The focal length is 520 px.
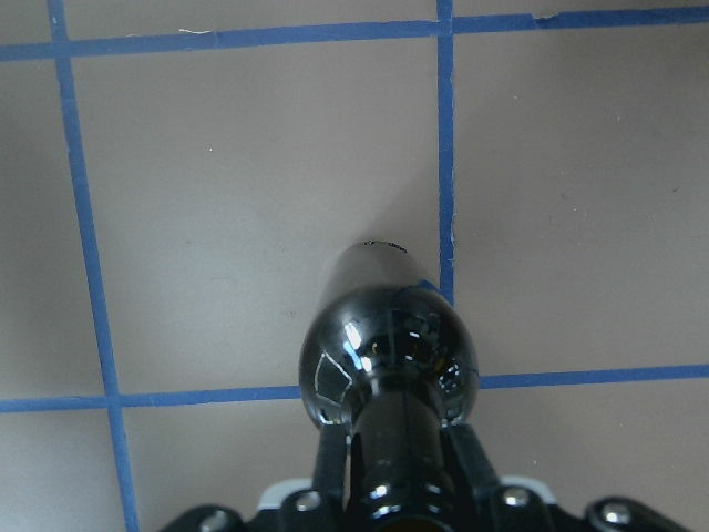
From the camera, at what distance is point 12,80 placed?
327mm

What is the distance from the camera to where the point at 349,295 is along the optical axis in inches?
8.19

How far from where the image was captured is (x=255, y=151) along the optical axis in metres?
0.336

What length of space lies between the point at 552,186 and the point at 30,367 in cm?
38.5

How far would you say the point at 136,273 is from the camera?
35.3cm

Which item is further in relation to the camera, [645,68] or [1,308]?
[1,308]

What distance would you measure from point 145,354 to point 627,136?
0.359 meters

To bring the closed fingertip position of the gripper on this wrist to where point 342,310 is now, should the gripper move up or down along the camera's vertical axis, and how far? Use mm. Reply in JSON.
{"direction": "up", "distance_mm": 40}

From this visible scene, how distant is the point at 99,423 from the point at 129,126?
0.214 meters

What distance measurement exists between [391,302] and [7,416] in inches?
13.24

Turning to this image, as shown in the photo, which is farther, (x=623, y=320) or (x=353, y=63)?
(x=623, y=320)

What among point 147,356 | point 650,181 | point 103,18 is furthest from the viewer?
point 147,356

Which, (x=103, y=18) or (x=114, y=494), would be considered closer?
(x=103, y=18)

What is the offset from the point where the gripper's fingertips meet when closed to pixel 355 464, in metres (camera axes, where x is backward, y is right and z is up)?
(0.028, -0.012, 0.007)

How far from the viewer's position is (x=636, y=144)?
0.336 meters

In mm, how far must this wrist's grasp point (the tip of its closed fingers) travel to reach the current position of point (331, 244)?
204

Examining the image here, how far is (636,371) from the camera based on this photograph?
0.369 m

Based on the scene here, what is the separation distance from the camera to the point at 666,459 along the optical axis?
38.3 centimetres

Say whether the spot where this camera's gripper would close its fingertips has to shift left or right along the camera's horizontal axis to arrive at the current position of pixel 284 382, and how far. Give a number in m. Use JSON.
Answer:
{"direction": "left", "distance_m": 0.064}

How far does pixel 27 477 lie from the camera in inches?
15.16

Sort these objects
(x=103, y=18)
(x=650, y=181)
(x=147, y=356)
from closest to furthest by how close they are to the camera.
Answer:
(x=103, y=18) < (x=650, y=181) < (x=147, y=356)

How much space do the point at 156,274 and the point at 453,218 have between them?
206 mm

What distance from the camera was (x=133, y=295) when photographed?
35.6cm

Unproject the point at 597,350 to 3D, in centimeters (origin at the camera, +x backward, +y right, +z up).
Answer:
(-36.5, 17.1, -6.0)

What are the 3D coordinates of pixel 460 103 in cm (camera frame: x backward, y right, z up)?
(-33.0, 6.6, 10.4)

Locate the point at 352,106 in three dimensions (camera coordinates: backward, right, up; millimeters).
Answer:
(-331, -3, 102)

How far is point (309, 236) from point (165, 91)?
13.0 cm
